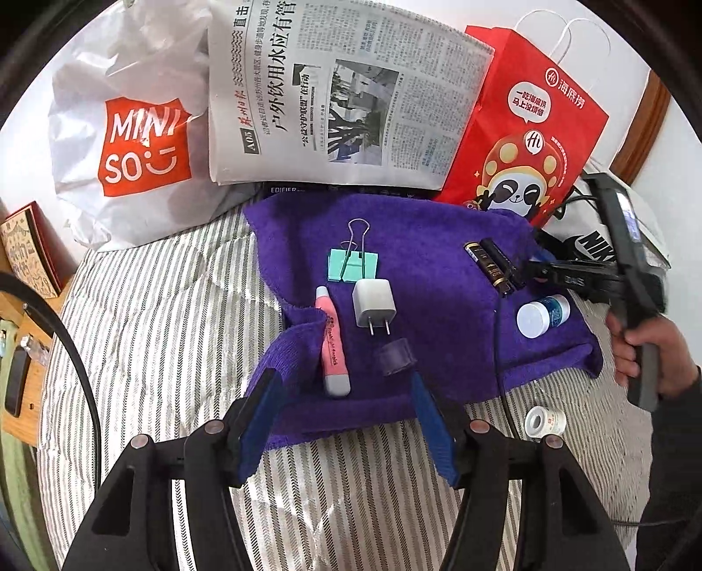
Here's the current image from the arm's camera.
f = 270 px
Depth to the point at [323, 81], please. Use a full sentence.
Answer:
The camera sees the point at [323, 81] at a depth of 6.8 inches.
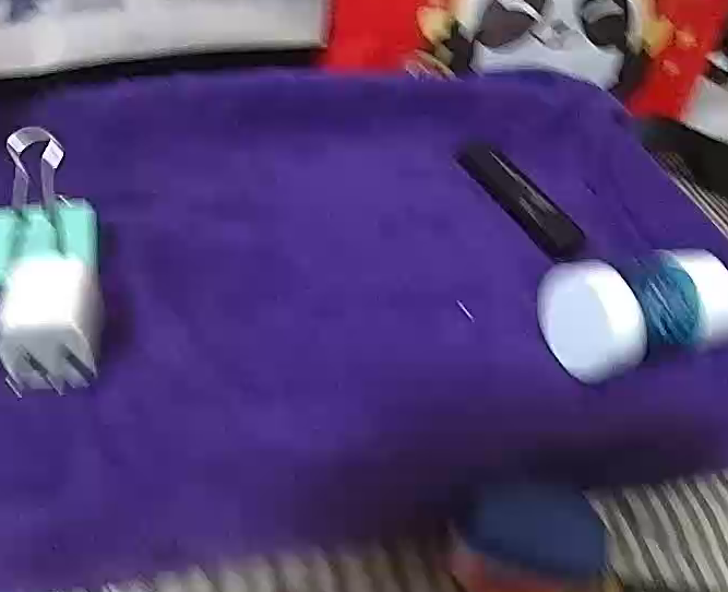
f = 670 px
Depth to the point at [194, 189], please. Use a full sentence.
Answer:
The camera sees the point at [194, 189] at a depth of 10.6 inches.
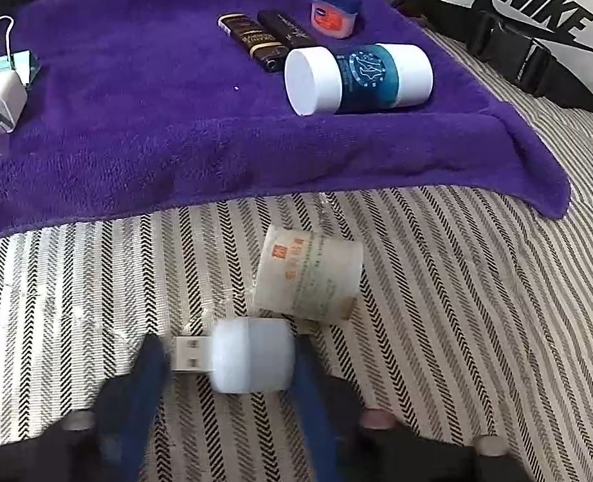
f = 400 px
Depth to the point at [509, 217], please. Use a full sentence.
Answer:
The camera sees the point at [509, 217] at a depth of 7.1 inches.
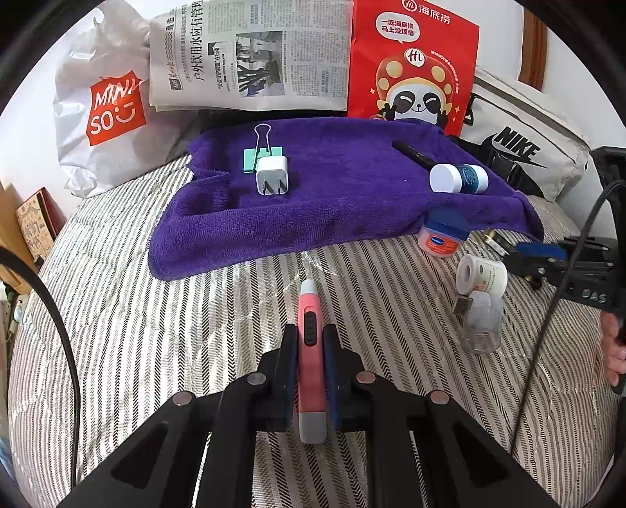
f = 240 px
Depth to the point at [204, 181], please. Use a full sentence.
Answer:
The camera sees the point at [204, 181] at a depth of 6.5 inches.
